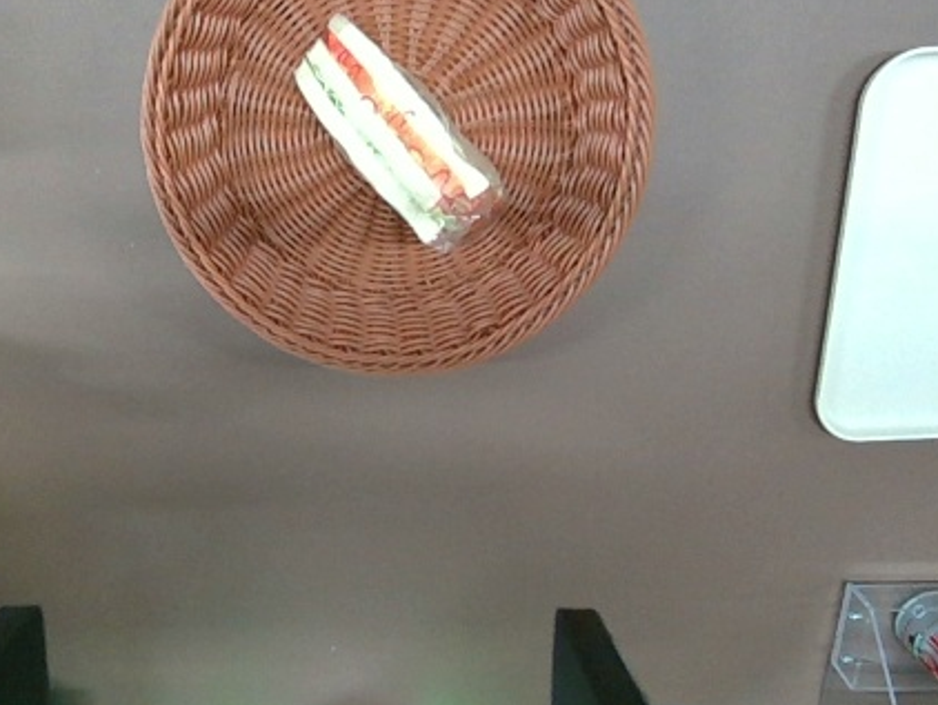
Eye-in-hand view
From one position equally far from both, which of the round reddish-brown wicker basket at (256, 245) or the sandwich would still fit entirely in the frame at a tighter zoom?
the sandwich
Does the sandwich need a smaller clear spot on the shelf than the round reddish-brown wicker basket at (256, 245) before the robot sets it down?
yes
